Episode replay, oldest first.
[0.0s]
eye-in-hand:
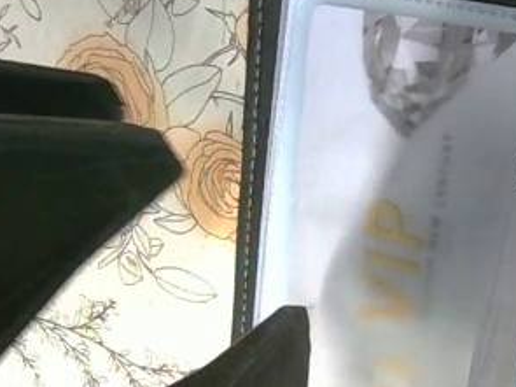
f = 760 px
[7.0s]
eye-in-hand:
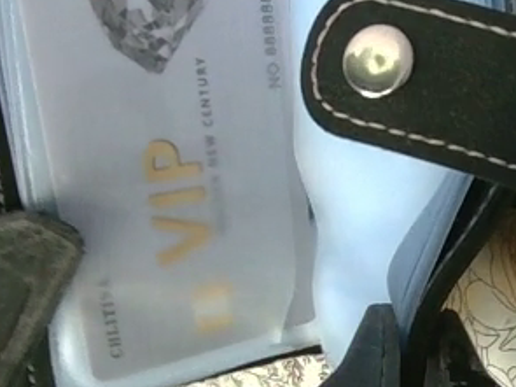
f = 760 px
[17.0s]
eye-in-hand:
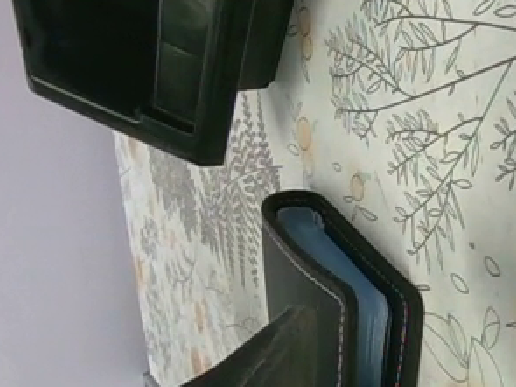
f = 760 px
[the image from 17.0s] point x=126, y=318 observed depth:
802 millimeters
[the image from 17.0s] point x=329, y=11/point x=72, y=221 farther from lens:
Point x=72, y=221
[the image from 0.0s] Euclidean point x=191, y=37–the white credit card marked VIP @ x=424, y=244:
78 millimeters
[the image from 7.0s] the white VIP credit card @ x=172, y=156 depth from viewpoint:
160 millimeters
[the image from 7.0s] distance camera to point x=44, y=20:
148 millimeters
